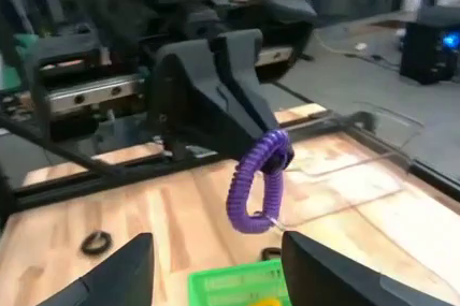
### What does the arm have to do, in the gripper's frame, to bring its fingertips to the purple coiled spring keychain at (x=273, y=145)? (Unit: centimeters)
right 2.8 cm, then up 1.7 cm, then forward 6.7 cm

